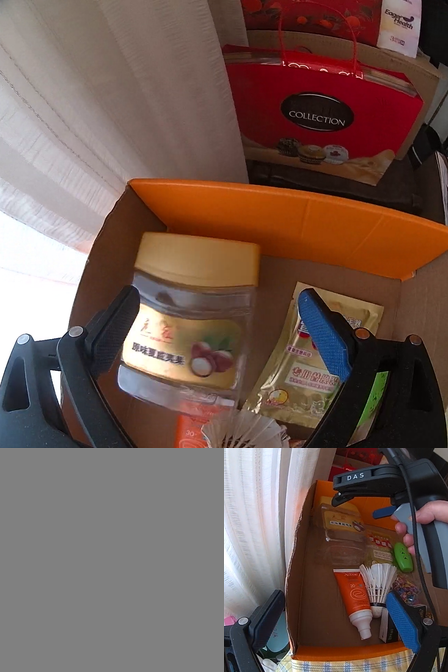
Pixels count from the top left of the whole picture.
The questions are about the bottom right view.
**Question:** Now determine: the orange sunscreen tube at (355, 596) or the green case at (403, 556), which is farther from the camera?
A) the orange sunscreen tube
B) the green case
**Answer:** B

**Question:** How broad is the orange sunscreen tube at (355, 596)?
A) 23 millimetres
B) 9 millimetres
C) 14 millimetres
D) 38 millimetres
**Answer:** D

